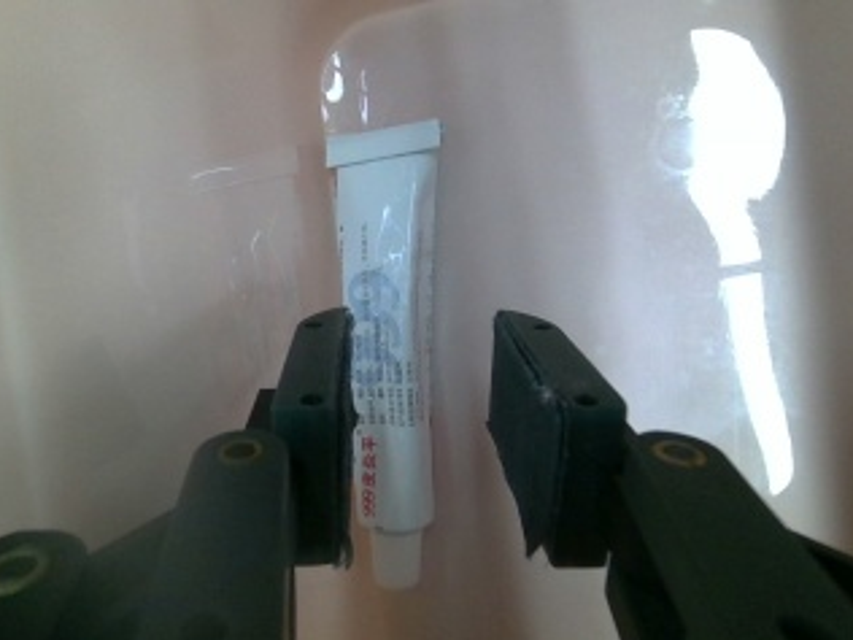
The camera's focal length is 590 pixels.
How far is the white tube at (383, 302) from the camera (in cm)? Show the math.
Actual span ≈ 12.7 cm
Opposite edges: (383, 130), (383, 584)
Apparent span = 584 - 130 = 454 px
Distance from the camera = focal length * actual span / apparent span = 590 * 12.7 / 454 = 16.5 cm
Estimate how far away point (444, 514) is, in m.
0.18
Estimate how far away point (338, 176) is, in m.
0.17
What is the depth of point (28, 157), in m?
0.08
